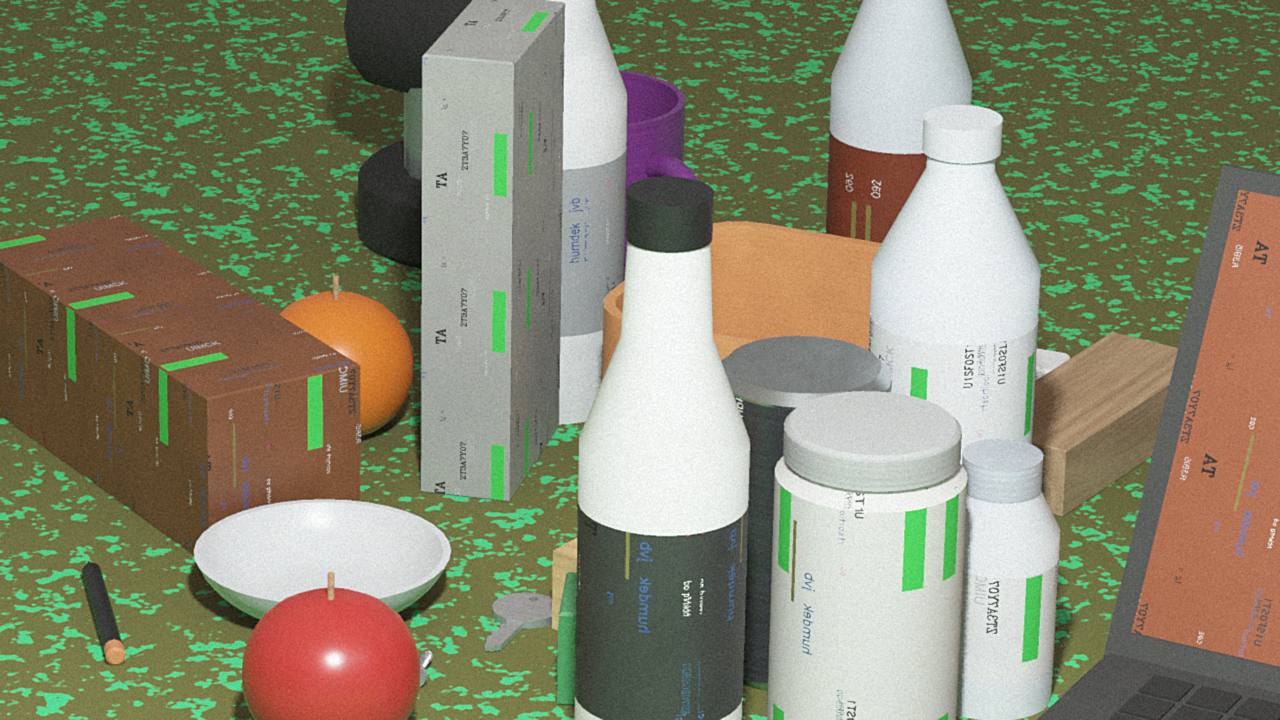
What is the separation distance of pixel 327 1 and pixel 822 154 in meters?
0.344

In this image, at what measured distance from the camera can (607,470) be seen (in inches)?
67.69

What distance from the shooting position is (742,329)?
213.0 centimetres

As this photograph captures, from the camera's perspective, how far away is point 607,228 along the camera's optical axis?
2.087 meters

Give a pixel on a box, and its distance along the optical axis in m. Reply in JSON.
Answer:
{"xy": [169, 380], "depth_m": 1.964}

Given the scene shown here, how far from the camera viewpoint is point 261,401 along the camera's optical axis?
1.955 meters

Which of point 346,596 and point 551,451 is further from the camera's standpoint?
point 551,451

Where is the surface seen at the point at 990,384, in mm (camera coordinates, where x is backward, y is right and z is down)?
(-1890, 134, 9)

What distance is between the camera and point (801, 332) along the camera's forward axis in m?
2.120

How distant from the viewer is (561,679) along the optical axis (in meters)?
1.852

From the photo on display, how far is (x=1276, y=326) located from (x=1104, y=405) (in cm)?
19.7

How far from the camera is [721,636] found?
1.744 meters

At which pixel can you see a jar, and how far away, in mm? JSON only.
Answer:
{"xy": [867, 561], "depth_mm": 1765}

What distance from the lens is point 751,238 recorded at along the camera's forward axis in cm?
211.4

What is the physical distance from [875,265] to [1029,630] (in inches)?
6.22

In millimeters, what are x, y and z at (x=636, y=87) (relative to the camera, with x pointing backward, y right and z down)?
(-2210, -2, -121)

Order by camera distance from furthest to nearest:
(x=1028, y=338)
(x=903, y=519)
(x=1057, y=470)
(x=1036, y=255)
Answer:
(x=1036, y=255) > (x=1057, y=470) > (x=1028, y=338) > (x=903, y=519)

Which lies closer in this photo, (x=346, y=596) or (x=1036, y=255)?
(x=346, y=596)

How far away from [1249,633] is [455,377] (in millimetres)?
355
